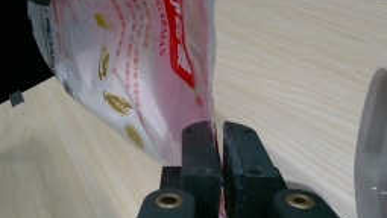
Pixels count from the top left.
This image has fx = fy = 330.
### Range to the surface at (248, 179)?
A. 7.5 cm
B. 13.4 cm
A. 7.5 cm

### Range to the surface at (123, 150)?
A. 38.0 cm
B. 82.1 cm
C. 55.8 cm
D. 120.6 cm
A. 38.0 cm

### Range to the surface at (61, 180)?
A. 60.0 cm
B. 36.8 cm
B. 36.8 cm

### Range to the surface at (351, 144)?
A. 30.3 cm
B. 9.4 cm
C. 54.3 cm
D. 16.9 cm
A. 30.3 cm

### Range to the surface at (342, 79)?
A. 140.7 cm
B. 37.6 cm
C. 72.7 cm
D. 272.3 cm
B. 37.6 cm

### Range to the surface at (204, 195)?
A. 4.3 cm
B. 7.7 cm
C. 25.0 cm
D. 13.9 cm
B. 7.7 cm

